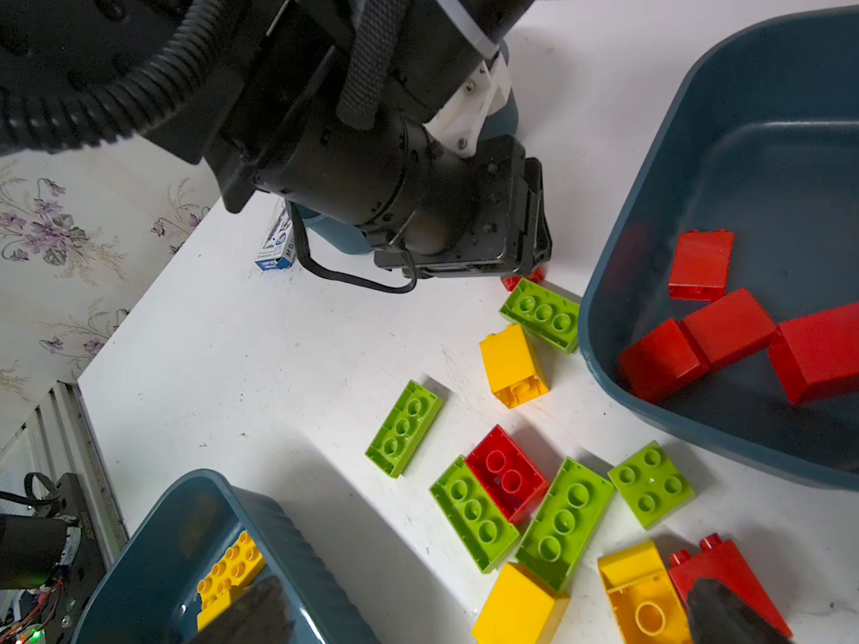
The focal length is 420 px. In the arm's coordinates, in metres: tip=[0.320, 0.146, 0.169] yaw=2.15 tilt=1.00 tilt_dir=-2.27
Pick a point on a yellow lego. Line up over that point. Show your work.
Yellow lego: at (649, 626)
Spot straight below the gripper: (600, 591)
Offset right in the picture ≈ 0.025 m
Offset up in the picture ≈ -0.014 m
Picture right, in the arm's axes = (cos(yaw), sin(yaw)) = (cos(2.15), sin(2.15)) = (-0.547, 0.837)
Picture up, in the arm's axes = (-sin(yaw), cos(yaw)) = (-0.837, -0.547)
Move = offset right × picture right + offset up × picture up = 0.025 × (-0.547, 0.837) + (-0.014) × (-0.837, -0.547) = (-0.002, 0.029) m
New position = tip + move = (0.320, 0.146) + (-0.002, 0.029) = (0.318, 0.175) m
Distance to move = √((-0.002)² + 0.029²) = 0.029 m
Lined up before moving (within 0.02 m)? 0.029 ≥ 0.02, so no
